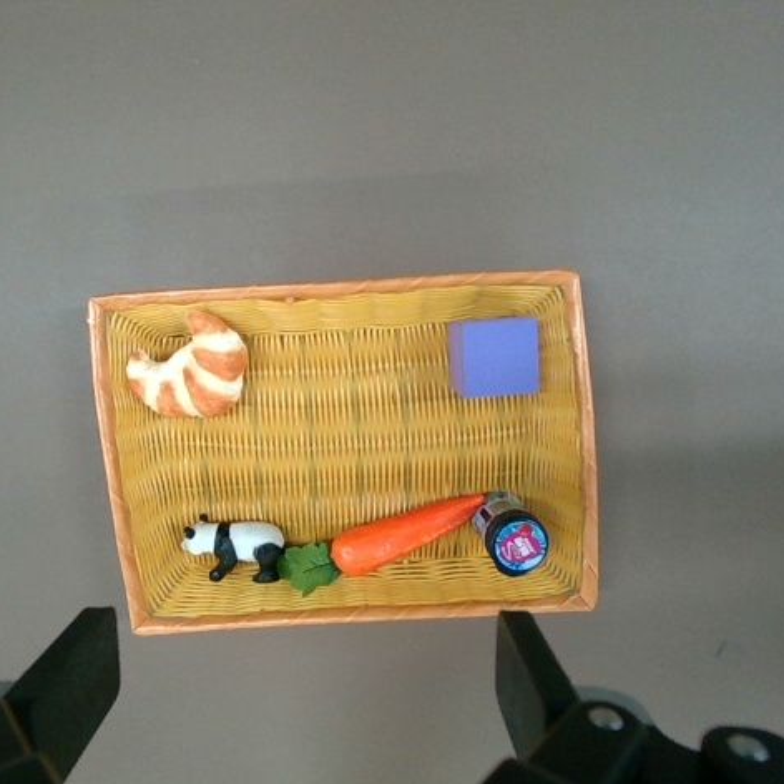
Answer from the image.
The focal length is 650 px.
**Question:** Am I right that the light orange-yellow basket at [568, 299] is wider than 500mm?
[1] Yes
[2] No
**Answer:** 2

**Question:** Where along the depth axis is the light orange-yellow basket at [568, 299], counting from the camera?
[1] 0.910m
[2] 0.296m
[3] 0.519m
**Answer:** 3

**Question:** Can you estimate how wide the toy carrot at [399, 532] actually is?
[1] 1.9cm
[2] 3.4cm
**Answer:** 2

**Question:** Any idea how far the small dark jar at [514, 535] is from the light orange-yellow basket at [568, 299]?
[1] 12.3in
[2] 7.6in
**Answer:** 2

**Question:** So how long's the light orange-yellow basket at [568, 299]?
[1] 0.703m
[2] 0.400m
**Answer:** 2

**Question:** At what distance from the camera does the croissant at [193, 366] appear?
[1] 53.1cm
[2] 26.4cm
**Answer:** 1

